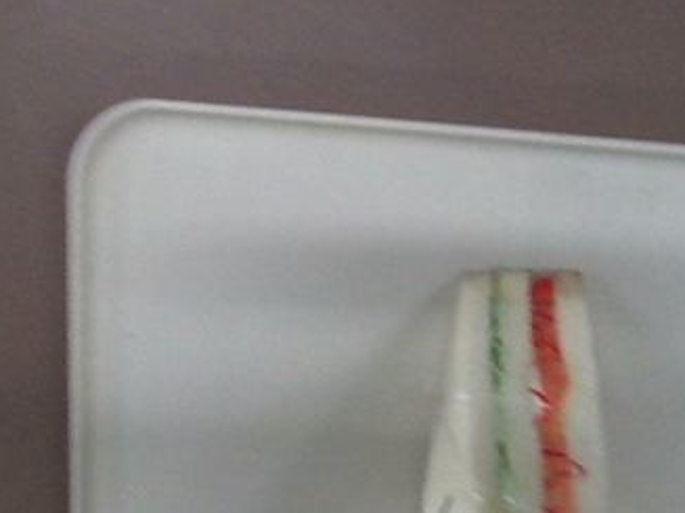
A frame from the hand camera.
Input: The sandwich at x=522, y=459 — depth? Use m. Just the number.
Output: 0.273
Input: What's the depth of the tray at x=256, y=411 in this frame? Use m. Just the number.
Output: 0.352
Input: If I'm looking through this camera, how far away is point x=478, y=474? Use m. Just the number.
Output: 0.275
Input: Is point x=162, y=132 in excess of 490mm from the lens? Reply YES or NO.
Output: NO
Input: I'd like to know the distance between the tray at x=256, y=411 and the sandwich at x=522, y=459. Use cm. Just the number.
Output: 12.7
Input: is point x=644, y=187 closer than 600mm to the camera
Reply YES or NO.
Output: YES
